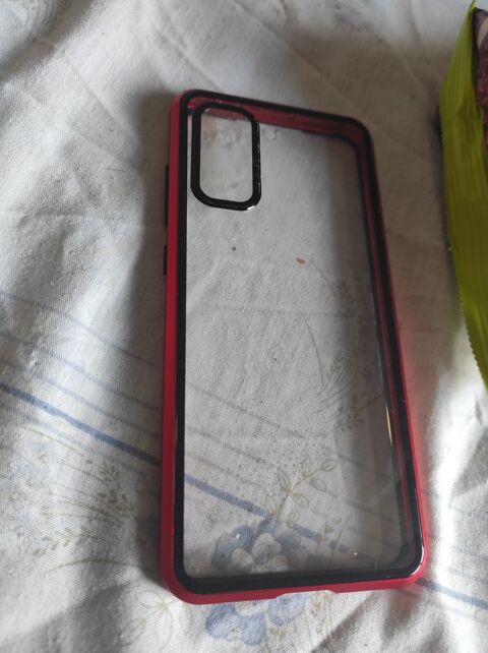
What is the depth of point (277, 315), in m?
0.145
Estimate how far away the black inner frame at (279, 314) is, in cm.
15.1
